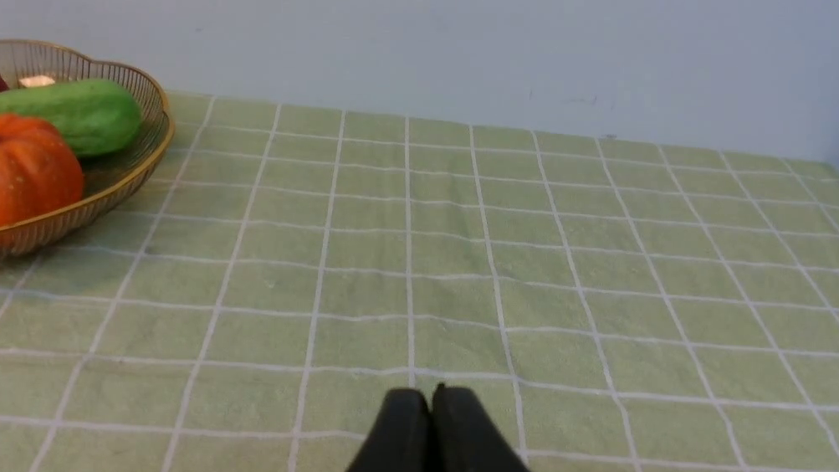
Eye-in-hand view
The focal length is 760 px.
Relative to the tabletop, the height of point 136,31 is 4.1 centimeters.
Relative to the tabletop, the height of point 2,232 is 3.5 centimeters.
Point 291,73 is 2.4 centimeters above the tabletop.
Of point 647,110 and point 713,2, point 647,110 is lower.
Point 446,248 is 0.0 centimeters above the tabletop.
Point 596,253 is 0.0 centimeters above the tabletop.
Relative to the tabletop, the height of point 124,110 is 3.6 centimeters.
